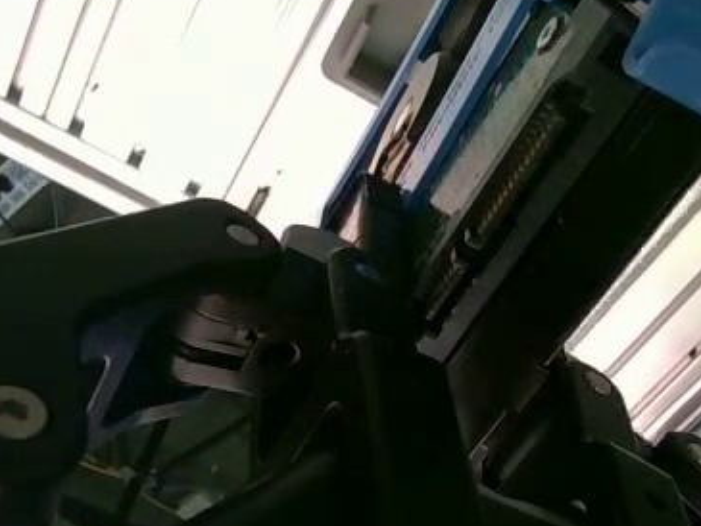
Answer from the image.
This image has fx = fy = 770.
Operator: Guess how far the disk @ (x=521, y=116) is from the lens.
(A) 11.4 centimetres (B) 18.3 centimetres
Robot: A
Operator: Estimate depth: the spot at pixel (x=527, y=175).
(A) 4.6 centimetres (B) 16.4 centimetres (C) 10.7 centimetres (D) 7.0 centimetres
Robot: C
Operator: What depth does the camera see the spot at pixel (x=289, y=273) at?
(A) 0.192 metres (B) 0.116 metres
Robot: B
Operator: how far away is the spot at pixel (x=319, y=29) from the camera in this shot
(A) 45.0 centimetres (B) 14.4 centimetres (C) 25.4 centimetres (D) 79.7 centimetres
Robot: A
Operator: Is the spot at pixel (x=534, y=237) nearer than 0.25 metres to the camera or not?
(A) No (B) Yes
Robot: B
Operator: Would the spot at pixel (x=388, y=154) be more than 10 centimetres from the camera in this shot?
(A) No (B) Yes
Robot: B
